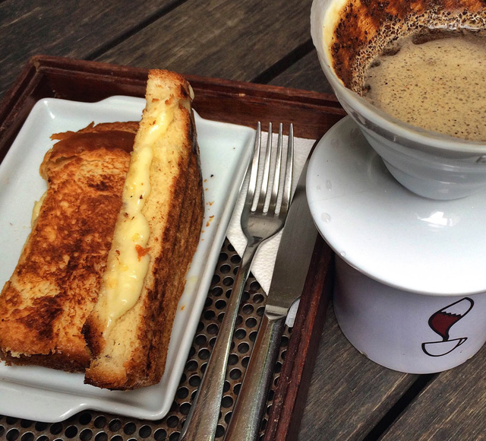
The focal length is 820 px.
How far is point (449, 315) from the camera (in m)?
0.29
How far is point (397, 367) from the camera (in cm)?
32.1
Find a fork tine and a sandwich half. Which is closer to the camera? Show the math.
Fork tine: pixel (288, 174), depth ≈ 34.7 cm
Sandwich half: pixel (149, 243), depth ≈ 30.9 cm
Compare the depths: 30.9 < 34.7
Answer: sandwich half
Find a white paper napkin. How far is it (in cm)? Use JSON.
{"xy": [272, 243], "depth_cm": 33.4}
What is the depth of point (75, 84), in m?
0.39
